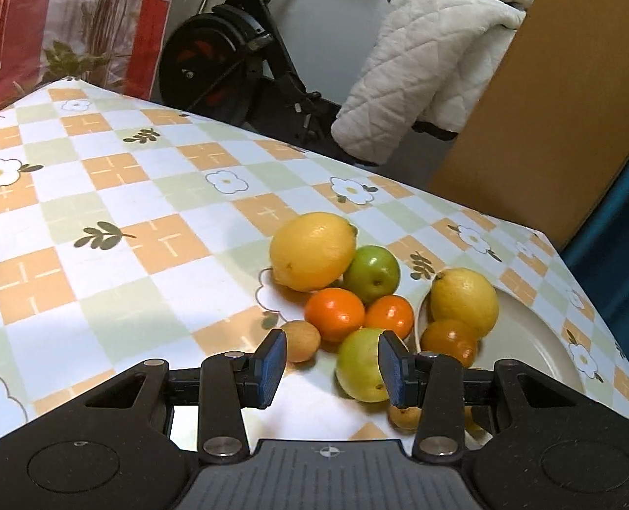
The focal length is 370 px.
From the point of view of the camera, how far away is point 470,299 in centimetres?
26.3

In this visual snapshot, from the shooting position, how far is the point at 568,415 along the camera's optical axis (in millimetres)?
59

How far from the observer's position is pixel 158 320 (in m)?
0.217

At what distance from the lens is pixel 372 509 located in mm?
45

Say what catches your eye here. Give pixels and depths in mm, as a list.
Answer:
- cream plate (536, 347): 312 mm
- green apple (371, 274): 274 mm
- wooden panel (560, 83): 497 mm
- lemon (312, 249): 249 mm
- white quilted cloth (418, 68): 704 mm
- larger green fruit (361, 364): 206 mm

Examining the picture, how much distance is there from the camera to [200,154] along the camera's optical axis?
381 millimetres

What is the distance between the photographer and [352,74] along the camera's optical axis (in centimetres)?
122.3

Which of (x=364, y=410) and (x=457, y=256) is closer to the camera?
(x=364, y=410)

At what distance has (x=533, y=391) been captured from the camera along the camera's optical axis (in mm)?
80

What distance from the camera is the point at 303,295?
0.920 feet

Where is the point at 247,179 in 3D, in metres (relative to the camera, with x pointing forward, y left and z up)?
(0.376, 0.071, 0.080)

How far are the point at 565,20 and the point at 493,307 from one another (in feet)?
1.885

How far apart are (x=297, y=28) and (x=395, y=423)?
55.47 inches

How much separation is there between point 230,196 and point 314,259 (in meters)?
0.137

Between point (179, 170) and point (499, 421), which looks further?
point (179, 170)

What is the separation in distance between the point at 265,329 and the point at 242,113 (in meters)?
1.081

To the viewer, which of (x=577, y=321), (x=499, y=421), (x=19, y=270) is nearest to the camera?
(x=499, y=421)

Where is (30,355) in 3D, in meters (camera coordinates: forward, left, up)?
(0.159, 0.165, -0.058)
